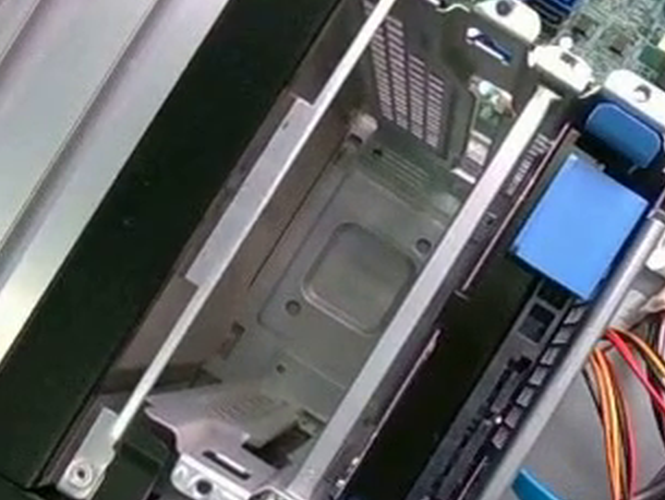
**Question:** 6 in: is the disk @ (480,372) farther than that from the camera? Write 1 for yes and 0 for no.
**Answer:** 1

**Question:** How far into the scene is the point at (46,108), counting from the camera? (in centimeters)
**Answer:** 37.4 cm.

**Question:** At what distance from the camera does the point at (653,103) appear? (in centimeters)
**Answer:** 18.9 cm.

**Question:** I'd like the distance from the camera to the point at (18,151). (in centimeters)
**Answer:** 37.3 cm.

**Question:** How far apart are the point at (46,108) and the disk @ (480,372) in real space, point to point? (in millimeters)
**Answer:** 249 mm.

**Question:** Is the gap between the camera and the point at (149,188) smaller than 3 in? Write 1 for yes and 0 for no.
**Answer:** 0

